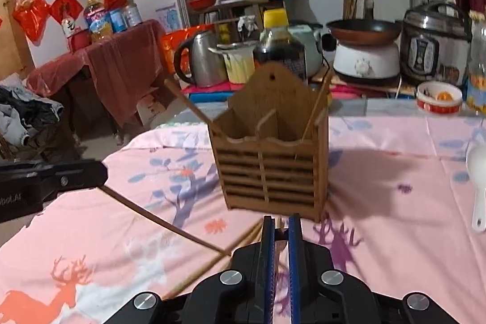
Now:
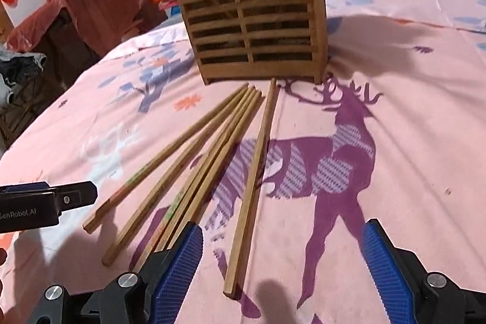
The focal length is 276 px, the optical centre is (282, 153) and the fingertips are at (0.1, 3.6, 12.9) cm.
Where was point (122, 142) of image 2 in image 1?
[162, 252]
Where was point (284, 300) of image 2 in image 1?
out of view
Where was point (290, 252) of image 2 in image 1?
out of view
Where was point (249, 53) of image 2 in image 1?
[265, 196]
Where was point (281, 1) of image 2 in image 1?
[294, 164]
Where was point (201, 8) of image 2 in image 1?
[229, 154]
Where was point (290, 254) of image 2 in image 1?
out of view
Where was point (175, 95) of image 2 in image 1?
[204, 215]
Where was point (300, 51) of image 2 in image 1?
[305, 200]
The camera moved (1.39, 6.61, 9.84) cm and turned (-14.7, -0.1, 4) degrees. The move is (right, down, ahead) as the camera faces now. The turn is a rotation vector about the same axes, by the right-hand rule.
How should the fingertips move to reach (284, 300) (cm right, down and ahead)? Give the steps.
Same point in image 1: out of view, so can't triangulate
Depth by eye ≈ 12.7 cm
Right of the camera ≈ 0.1 cm
Down from the camera ≈ 7.5 cm
From the fingertips = (right, down, depth) - fingertips = (0.1, 7.5, 12.7) - (0.1, 3.6, 12.9) = (0.0, 3.9, -0.2) cm
Would closing now pinch that exact spot? no
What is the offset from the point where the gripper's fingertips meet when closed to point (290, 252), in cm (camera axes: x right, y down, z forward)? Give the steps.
Same point in image 1: out of view, so can't triangulate
Depth by eye ≈ 14.7 cm
Right of the camera ≈ 0.4 cm
Down from the camera ≈ 5.5 cm
From the fingertips = (right, down, depth) - fingertips = (0.4, 5.5, 14.7) - (0.1, 3.6, 12.9) = (0.3, 1.9, 1.8) cm
Would closing now pinch that exact spot? no
